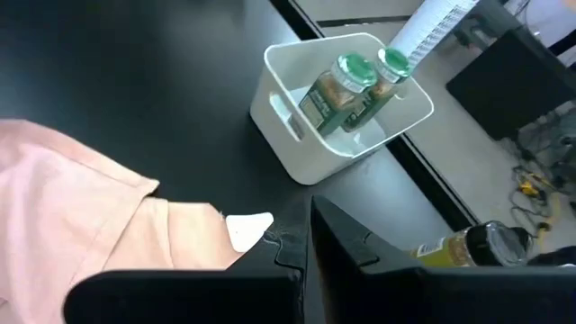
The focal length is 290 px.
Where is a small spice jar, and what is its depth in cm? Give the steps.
Position in the image: (333, 95)
Opposite edges: (319, 76), (353, 105)
Size in pixels = √((353 − 319)² + (105 − 76)²) = 45 px
Physical size ≈ 4.6 cm
Depth = focal length × physical size ÷ size in pixels = 290 × 4.6 ÷ 45 = 29.6 cm
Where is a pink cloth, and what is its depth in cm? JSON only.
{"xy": [83, 226], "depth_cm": 21.0}
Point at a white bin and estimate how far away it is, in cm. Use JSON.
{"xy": [315, 157], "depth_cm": 27.7}
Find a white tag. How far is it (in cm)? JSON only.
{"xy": [247, 226], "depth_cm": 27.4}
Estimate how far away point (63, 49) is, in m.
0.294
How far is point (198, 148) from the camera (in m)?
0.299
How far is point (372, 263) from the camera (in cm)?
6.0
